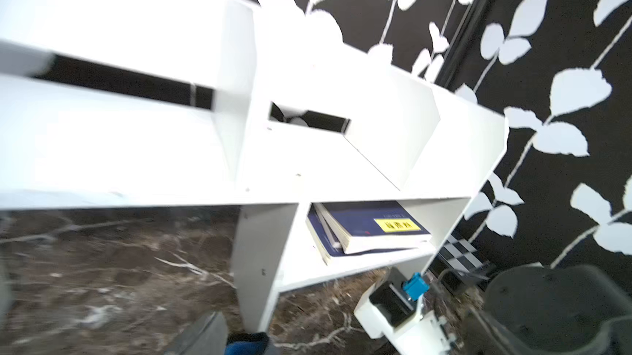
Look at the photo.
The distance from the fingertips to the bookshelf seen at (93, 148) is 19.5cm.
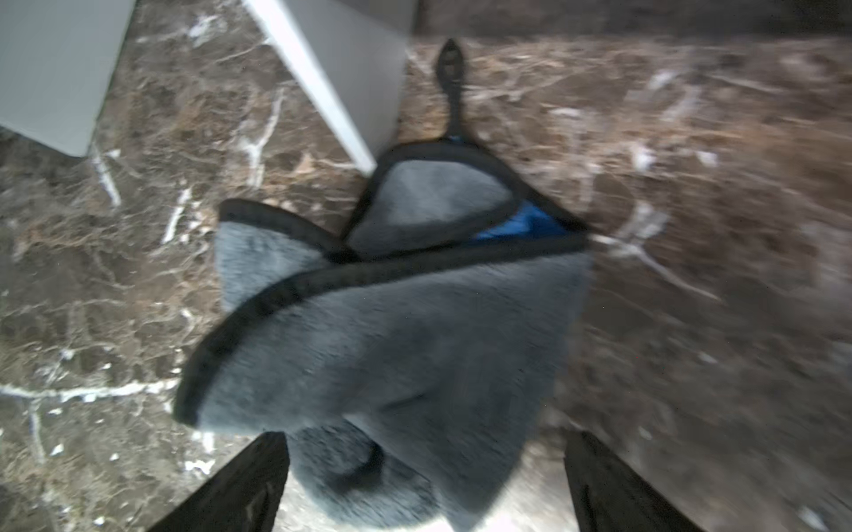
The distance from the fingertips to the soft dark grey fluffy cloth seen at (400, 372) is 4.3cm.
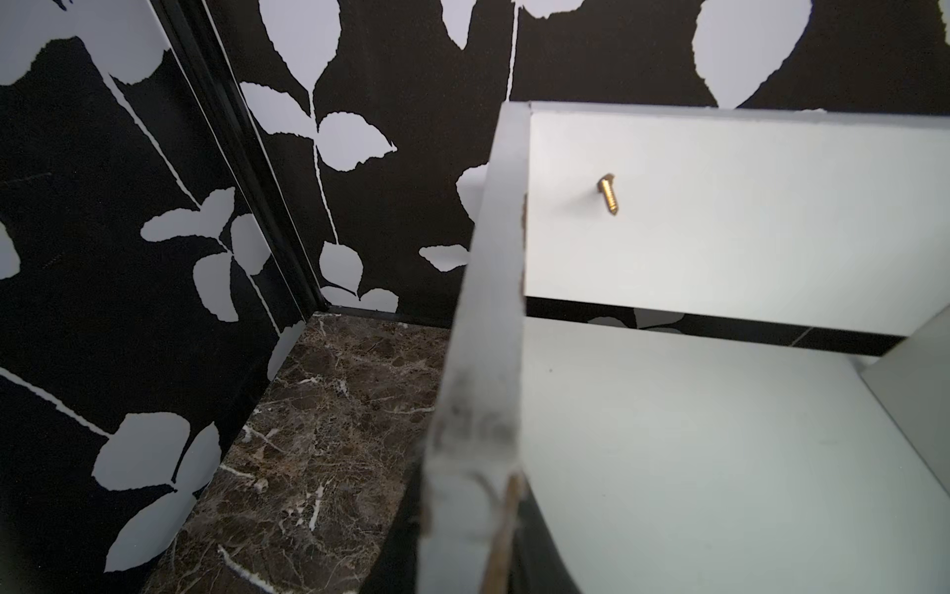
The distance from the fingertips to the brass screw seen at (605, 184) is 10.5cm.
